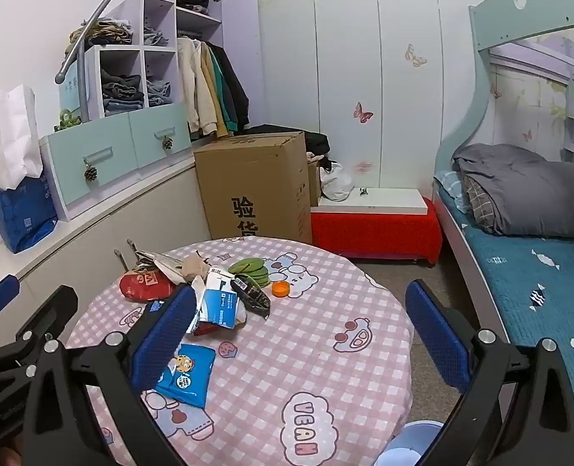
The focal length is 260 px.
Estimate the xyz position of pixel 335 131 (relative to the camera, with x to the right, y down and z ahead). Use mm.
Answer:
(300, -633, 1524)

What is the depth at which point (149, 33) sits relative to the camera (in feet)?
2.749

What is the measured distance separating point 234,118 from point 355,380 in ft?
4.217

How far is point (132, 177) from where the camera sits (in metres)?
0.892

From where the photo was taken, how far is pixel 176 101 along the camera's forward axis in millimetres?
1088

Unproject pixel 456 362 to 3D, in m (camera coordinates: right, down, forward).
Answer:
(0.053, 0.043, 0.062)

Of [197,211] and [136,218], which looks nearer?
[136,218]

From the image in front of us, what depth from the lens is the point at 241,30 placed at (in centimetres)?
125.0

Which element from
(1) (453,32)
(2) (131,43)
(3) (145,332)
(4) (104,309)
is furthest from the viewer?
(1) (453,32)

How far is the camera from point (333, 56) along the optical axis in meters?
1.282

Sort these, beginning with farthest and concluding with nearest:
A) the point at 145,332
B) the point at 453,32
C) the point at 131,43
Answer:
1. the point at 453,32
2. the point at 131,43
3. the point at 145,332

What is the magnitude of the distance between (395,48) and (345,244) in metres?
1.234

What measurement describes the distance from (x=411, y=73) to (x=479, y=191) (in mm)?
820

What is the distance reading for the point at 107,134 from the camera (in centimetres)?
72.8

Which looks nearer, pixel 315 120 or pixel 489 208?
pixel 489 208

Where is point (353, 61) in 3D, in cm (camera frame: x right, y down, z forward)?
(39.0, -101.9, 126.6)

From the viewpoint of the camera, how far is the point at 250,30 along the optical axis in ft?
4.096

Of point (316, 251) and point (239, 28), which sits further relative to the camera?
point (239, 28)

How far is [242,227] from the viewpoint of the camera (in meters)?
1.189

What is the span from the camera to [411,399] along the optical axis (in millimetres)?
240

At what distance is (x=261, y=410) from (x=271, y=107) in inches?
64.65

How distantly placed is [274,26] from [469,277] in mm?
1768

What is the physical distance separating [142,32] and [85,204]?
0.755 meters
